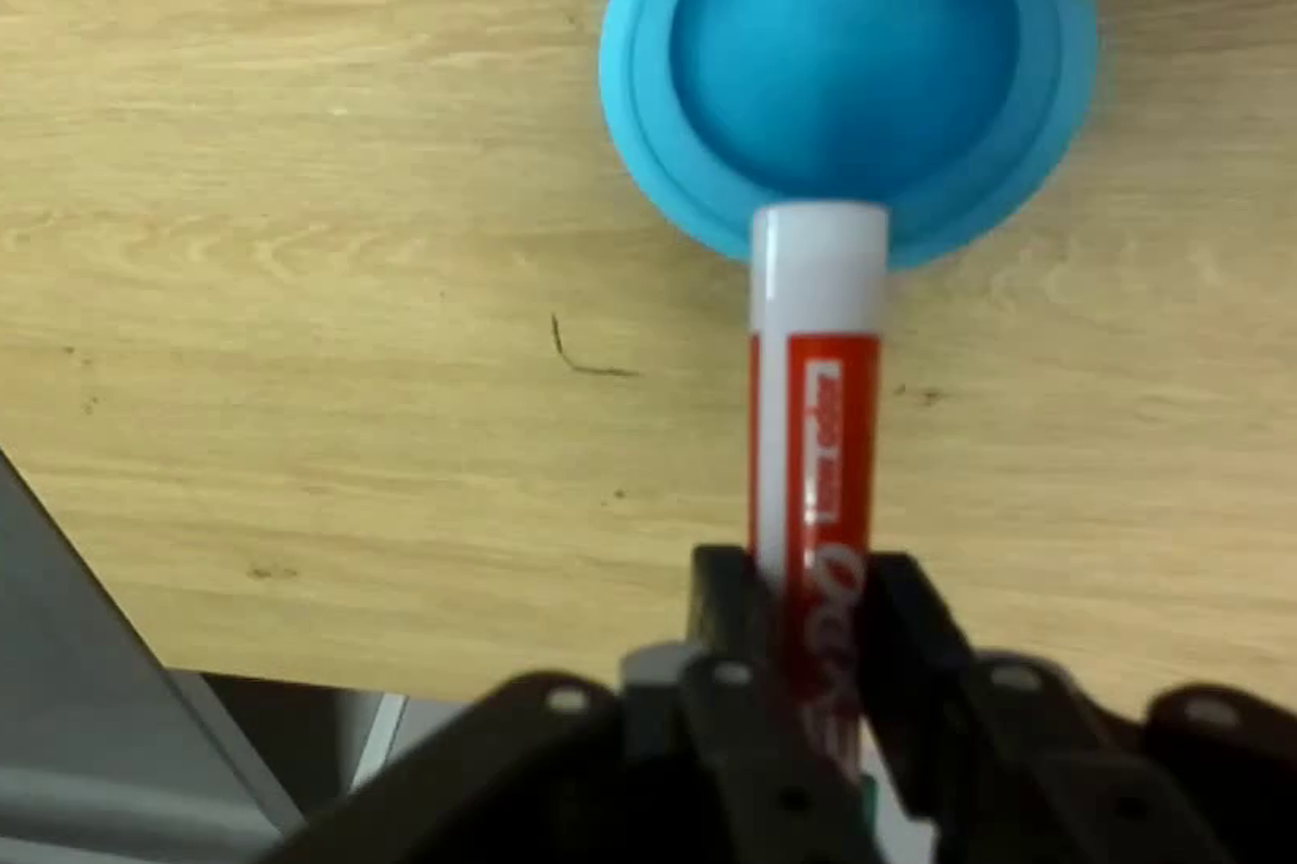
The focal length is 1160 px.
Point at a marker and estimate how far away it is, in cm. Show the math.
Position in the image: (820, 238)
Endpoints: (750, 487), (870, 493)
Apparent span = sqrt((870 - 750)^2 + (493 - 487)^2) = 120 px
Real span ≈ 1.6 cm
Depth = focal length * real span / apparent span = 1160 * 1.6 / 120 = 15.5 cm
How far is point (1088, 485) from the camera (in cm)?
41.1
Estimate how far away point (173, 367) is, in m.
0.458
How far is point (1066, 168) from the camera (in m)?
0.322
